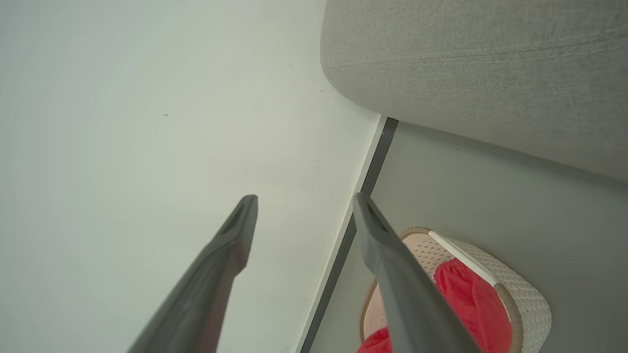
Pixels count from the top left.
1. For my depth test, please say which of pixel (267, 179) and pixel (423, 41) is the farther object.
pixel (267, 179)
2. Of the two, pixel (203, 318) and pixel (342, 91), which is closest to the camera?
pixel (203, 318)
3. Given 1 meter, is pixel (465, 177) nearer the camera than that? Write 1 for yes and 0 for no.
1
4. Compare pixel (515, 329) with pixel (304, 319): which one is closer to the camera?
pixel (515, 329)
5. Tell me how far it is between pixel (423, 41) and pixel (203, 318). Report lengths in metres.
0.264
